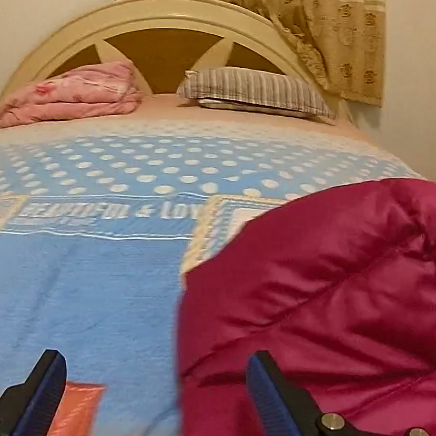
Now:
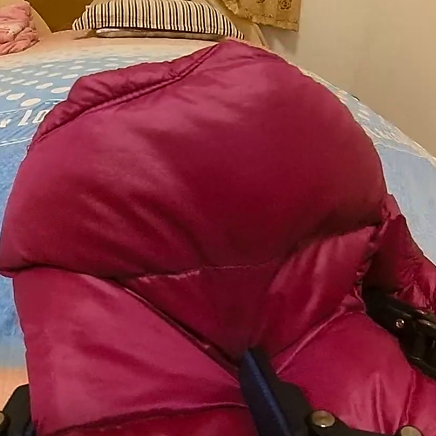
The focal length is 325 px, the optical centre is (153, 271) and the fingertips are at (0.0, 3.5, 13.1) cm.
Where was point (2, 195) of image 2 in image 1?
[169, 295]
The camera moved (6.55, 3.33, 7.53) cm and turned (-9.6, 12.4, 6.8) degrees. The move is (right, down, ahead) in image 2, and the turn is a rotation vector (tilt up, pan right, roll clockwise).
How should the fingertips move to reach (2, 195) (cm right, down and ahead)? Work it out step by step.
Same point in image 1: (169, 295)
Lens distortion: too large to triangulate
Estimated depth ≈ 23.1 cm
Right of the camera ≈ -11.9 cm
Down from the camera ≈ -6.0 cm
From the fingertips = (right, down, depth) - fingertips = (-11.9, -6.0, 23.1) - (0.0, 3.5, 13.1) = (-11.9, -9.5, 10.0) cm
Between the fingers? no
